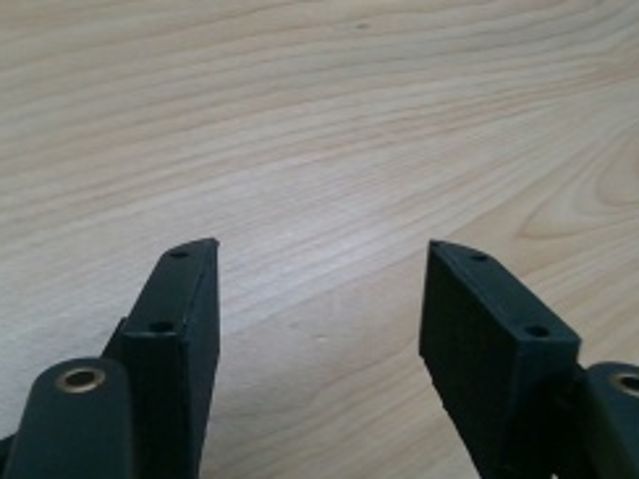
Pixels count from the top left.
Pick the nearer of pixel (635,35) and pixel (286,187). Pixel (286,187).
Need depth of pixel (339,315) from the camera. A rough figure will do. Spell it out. Six inches.
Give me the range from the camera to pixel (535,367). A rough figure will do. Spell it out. Three inches.
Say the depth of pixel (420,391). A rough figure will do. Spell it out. Six inches.
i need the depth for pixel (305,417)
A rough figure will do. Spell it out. Five inches.
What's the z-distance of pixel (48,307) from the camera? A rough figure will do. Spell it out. Five inches.
